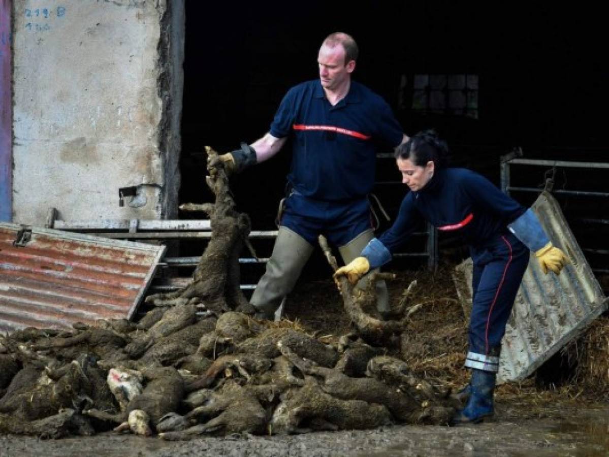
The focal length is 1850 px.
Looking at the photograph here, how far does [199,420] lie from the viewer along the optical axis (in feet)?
30.4

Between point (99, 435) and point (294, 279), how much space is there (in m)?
2.85

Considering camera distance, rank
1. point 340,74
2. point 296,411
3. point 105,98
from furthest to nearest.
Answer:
point 105,98 → point 340,74 → point 296,411

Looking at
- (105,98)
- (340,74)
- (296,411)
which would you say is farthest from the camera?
(105,98)

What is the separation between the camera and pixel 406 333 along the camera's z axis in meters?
13.3

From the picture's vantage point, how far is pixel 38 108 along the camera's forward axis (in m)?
13.6

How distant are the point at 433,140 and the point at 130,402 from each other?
218 cm

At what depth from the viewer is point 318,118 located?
38.0ft

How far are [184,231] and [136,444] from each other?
4.55m

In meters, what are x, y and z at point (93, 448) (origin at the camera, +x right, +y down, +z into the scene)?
(-1.00, 1.05, 8.79)

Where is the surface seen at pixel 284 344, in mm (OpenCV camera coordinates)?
(-107, 623, 9988)

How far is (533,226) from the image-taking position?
9.86m

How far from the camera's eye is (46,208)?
13.7 metres

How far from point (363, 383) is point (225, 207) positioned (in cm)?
217

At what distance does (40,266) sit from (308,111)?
2505 millimetres

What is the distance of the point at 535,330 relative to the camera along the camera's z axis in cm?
1200

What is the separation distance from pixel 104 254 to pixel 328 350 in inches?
126

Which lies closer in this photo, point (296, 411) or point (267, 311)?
point (296, 411)

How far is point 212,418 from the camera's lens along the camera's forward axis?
930 centimetres

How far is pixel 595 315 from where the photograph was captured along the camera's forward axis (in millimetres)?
11410

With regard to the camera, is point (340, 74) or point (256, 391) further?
point (340, 74)

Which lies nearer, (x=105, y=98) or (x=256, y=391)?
(x=256, y=391)

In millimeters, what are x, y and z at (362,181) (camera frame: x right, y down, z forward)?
(368, -299, 11682)
